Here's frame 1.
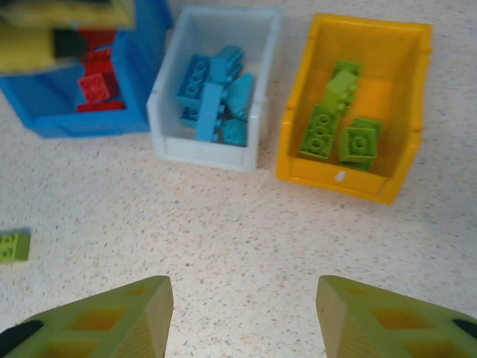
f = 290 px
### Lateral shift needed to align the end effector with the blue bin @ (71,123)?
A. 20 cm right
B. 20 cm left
B.

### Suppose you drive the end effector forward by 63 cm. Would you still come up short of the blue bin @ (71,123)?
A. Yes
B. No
B.

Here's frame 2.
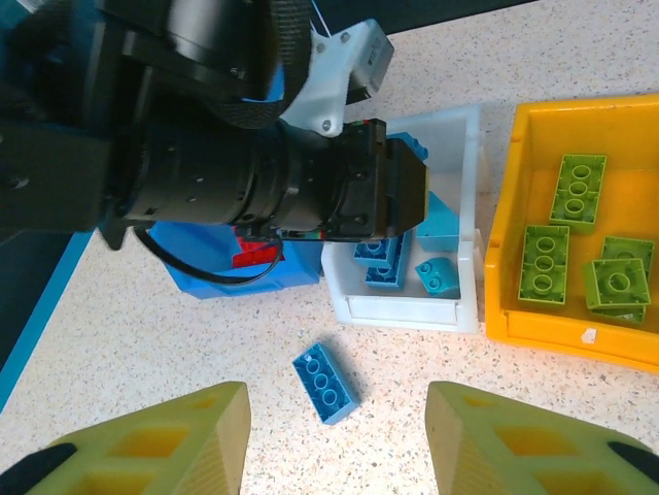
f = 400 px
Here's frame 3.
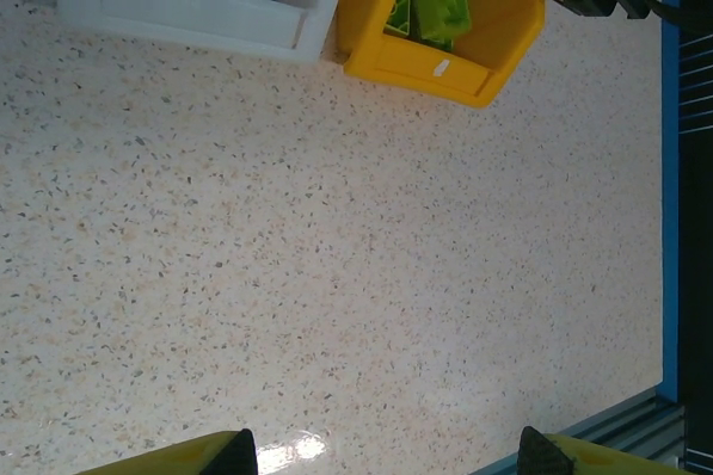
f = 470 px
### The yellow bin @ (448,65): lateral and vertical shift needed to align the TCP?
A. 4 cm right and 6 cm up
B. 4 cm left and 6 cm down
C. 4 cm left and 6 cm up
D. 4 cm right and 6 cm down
A.

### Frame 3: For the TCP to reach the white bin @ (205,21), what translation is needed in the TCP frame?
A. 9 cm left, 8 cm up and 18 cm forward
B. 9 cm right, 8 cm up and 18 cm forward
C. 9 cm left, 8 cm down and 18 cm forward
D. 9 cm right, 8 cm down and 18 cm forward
A.

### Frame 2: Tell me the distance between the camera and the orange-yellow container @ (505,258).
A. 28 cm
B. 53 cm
A.

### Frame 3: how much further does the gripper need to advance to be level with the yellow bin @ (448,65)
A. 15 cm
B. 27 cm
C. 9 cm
B.

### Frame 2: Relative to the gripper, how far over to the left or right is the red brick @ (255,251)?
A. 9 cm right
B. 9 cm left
B.

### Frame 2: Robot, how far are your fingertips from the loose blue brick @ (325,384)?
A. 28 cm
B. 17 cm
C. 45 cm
A.

